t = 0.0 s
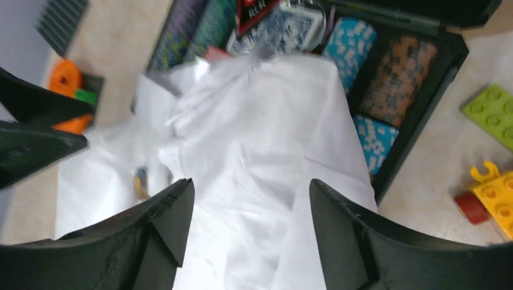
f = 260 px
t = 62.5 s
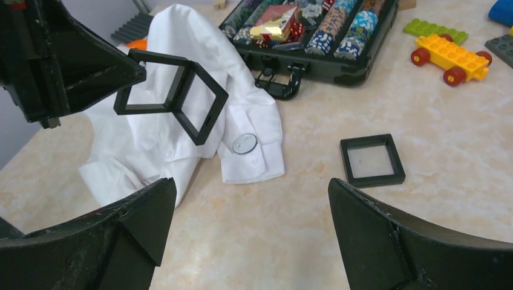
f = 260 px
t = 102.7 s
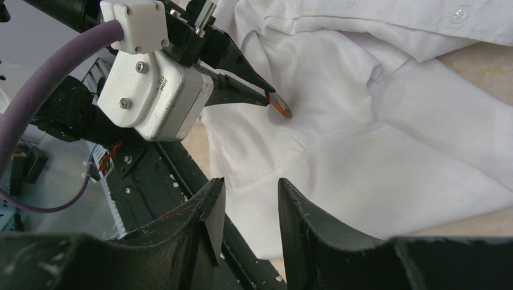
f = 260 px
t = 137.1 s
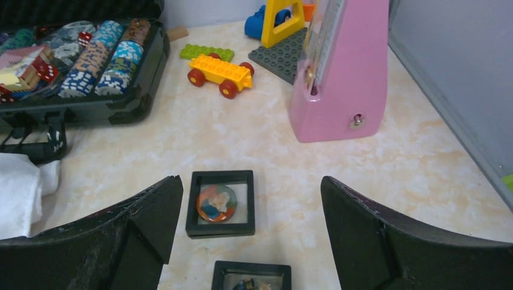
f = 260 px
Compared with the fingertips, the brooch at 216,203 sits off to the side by 3.9 cm to the left.
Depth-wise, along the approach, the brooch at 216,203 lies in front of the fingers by 5.5 cm.
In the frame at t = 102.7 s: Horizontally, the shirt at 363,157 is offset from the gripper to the right.
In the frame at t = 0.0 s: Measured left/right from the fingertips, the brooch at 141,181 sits 15.3 cm to the left.
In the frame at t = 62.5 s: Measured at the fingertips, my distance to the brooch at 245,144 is 28.6 cm.
